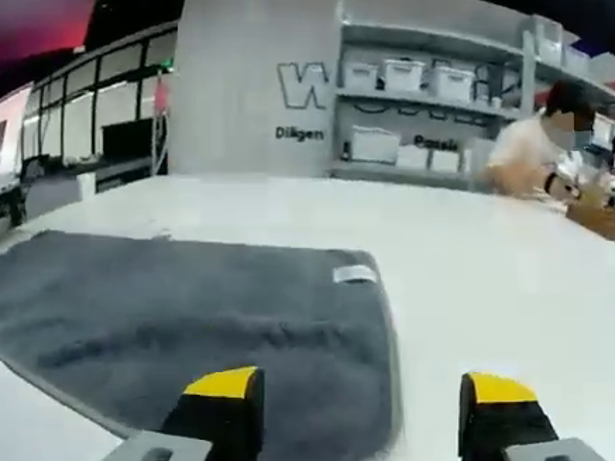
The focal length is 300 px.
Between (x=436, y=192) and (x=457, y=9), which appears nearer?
(x=436, y=192)

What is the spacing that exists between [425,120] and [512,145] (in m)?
1.673

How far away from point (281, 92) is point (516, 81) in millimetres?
2360

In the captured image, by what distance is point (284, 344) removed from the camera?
0.770 ft

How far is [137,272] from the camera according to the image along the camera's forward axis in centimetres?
34.4

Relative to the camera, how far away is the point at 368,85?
2.088 meters

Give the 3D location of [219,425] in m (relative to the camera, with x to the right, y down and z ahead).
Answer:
(-0.028, 0.055, 0.071)

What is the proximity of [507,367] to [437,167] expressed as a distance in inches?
92.01

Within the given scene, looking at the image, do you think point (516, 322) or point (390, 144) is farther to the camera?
point (390, 144)

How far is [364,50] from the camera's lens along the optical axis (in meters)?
2.353

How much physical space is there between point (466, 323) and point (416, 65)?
2.075m

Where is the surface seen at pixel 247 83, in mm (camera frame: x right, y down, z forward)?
(-630, -1430, 2657)

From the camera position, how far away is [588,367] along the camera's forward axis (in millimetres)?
160

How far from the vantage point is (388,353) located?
222 millimetres

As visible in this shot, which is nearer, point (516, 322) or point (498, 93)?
point (516, 322)

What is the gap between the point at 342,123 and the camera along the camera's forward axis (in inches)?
104.38

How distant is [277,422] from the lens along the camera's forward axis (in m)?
0.159

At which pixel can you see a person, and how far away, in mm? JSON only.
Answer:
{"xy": [536, 157], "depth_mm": 936}
